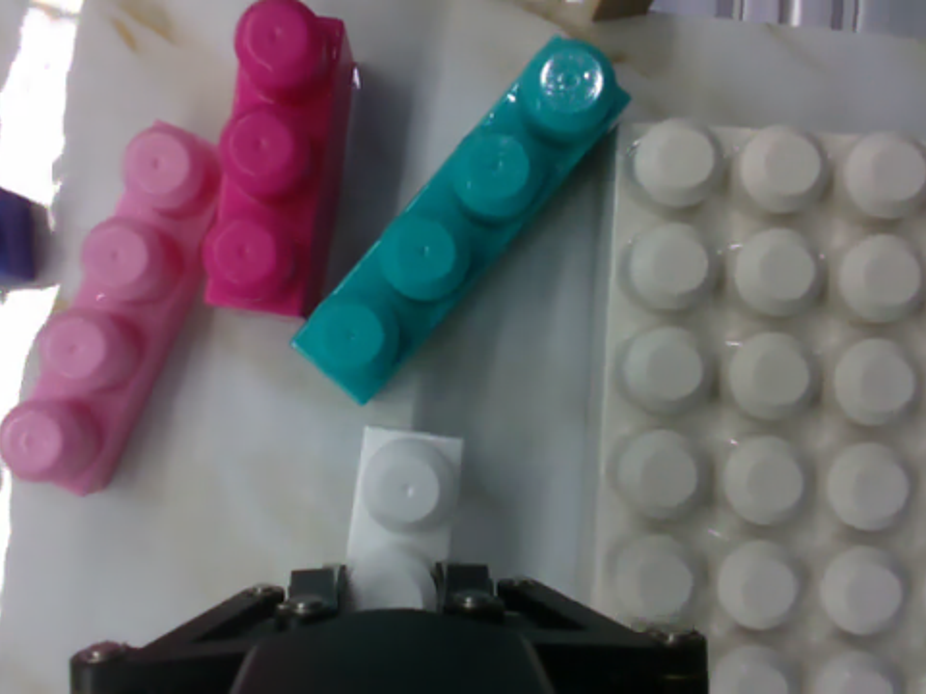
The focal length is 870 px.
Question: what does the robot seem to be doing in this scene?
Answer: It seems to be picking up or placing toy bricks, possibly to build on the studded plate.

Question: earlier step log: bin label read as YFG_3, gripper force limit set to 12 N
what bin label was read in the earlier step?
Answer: The bin label was read as YFG_3.

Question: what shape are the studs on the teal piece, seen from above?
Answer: round

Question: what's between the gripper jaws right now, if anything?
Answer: A white studded toy brick is between the jaws.

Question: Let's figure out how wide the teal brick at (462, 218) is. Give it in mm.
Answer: ~31 mm

